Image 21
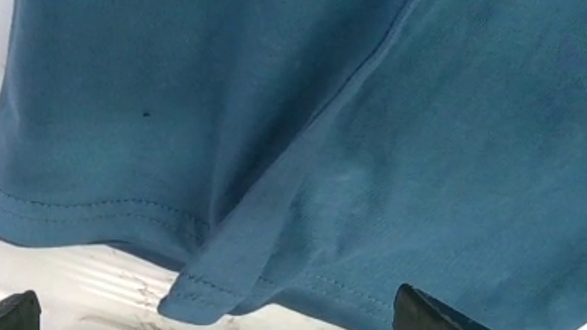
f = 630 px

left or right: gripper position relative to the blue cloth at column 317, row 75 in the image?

Left.

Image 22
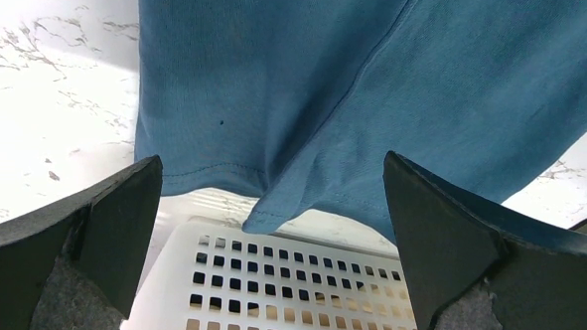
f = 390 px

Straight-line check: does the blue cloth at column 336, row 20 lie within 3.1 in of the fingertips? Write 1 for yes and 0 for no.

1

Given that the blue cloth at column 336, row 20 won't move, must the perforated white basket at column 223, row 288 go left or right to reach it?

Right.

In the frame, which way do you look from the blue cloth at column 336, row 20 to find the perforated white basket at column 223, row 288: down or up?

Down.

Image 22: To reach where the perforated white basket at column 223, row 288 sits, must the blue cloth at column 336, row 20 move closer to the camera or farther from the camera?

Farther.

